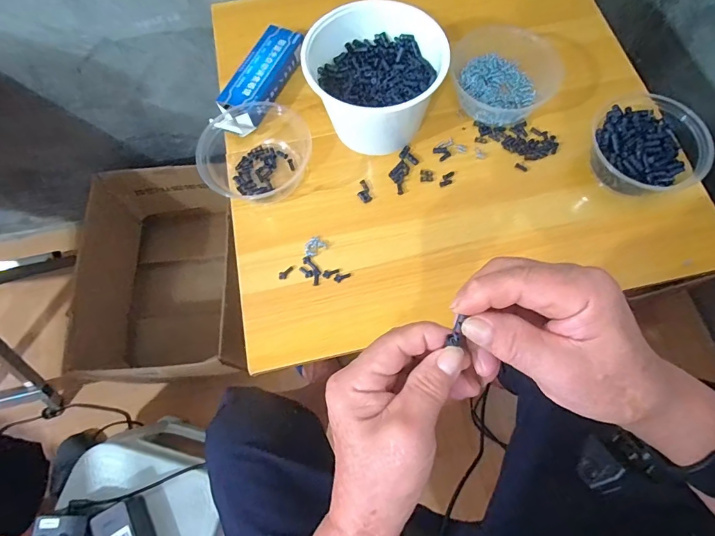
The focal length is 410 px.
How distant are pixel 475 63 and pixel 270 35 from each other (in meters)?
0.291

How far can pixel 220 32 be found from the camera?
0.641 m

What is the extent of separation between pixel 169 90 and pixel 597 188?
753mm

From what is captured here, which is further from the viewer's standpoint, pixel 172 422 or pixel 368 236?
pixel 172 422

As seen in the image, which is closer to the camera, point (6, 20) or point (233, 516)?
point (233, 516)

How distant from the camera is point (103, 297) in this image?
929 mm

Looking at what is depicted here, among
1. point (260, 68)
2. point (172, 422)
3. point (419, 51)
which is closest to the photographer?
point (419, 51)

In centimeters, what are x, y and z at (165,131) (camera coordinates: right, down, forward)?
(-40.4, -29.0, 88.6)

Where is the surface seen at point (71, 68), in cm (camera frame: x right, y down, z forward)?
(-48.2, -33.8, 71.4)

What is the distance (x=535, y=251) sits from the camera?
0.481m

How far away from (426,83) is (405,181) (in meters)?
0.119

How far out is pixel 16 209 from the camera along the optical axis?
1.064 metres

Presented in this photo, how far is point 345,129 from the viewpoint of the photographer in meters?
0.530

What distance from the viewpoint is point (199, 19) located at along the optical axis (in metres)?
0.678

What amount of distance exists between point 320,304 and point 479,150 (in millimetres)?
288

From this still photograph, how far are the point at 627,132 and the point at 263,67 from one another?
0.470 meters

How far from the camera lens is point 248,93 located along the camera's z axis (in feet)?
1.825

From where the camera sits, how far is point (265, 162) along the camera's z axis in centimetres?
55.0

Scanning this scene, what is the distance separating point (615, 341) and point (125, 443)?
75.4 cm

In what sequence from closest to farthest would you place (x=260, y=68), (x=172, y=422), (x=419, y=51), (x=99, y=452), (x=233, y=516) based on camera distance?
(x=233, y=516)
(x=419, y=51)
(x=260, y=68)
(x=99, y=452)
(x=172, y=422)

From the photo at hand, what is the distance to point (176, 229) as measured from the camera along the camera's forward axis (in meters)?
1.044

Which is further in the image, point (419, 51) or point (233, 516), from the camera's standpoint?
point (419, 51)

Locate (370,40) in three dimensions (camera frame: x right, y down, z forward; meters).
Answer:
(0.017, -0.293, 0.526)
